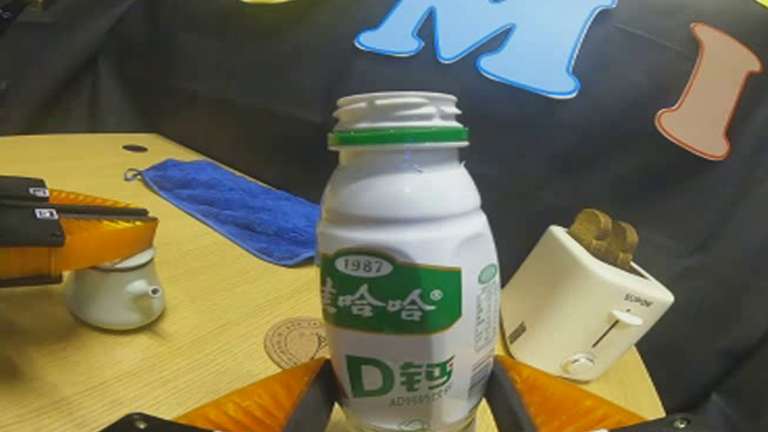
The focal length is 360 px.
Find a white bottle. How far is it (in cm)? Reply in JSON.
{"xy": [409, 265], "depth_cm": 9.5}
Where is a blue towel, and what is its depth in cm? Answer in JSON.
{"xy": [252, 212], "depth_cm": 44.5}
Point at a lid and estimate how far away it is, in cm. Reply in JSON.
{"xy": [388, 116], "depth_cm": 9.4}
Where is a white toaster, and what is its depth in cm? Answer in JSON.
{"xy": [580, 309], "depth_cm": 28.9}
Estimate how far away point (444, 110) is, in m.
0.097
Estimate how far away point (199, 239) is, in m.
0.376
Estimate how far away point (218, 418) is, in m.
0.088
